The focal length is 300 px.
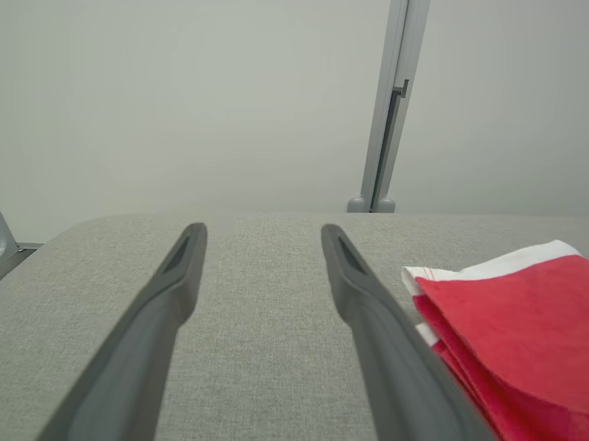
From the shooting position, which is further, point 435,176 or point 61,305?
point 435,176

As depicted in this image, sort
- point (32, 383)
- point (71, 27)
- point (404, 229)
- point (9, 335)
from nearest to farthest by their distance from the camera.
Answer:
point (32, 383) → point (9, 335) → point (404, 229) → point (71, 27)

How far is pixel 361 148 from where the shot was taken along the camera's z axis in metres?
0.693

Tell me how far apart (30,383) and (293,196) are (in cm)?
61.7

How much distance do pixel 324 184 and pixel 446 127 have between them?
291 millimetres

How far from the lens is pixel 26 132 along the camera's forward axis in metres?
0.670

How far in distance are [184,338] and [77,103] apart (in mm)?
679

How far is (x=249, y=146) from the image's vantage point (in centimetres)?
68.9

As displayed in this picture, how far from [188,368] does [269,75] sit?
0.570 metres

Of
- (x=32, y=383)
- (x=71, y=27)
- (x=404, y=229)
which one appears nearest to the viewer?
(x=32, y=383)

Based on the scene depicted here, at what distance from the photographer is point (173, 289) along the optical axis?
72 mm

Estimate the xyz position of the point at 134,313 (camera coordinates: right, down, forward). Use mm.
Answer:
(-36, 21, 65)

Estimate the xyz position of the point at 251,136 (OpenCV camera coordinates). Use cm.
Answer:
(-9.7, -19.3, 67.7)

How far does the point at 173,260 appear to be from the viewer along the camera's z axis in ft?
0.266

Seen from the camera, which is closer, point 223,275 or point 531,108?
point 223,275

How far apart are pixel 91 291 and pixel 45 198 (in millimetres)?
711

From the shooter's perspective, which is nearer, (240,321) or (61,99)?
(240,321)

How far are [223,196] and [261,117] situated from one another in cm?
22.4

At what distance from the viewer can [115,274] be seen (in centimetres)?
29.9

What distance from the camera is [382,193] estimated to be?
0.756m

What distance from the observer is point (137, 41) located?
572 mm

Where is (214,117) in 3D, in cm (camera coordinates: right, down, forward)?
(-17.9, -23.3, 65.4)

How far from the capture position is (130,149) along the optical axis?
69.4 centimetres
